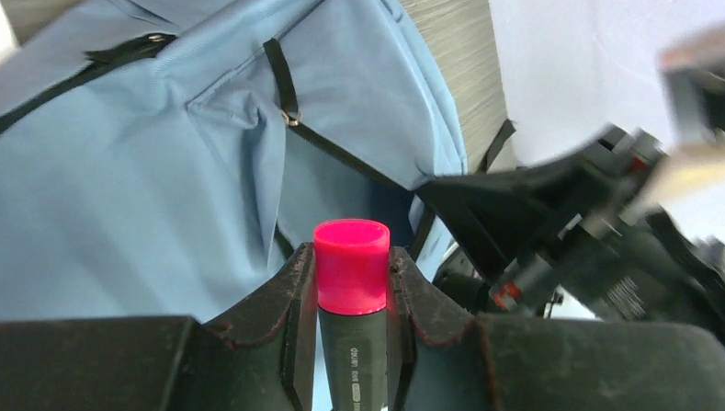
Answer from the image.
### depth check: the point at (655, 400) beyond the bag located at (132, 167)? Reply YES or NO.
NO.

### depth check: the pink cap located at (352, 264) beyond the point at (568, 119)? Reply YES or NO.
NO.

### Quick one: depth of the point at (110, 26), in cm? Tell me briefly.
The point at (110, 26) lies at roughly 21.6 cm from the camera.

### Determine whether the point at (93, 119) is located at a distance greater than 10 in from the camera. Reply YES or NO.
NO.

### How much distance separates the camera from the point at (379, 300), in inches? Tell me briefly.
The z-distance from the camera to the point at (379, 300) is 5.5 in.

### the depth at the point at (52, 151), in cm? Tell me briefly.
From the viewpoint of this photo, the point at (52, 151) is 18.5 cm away.

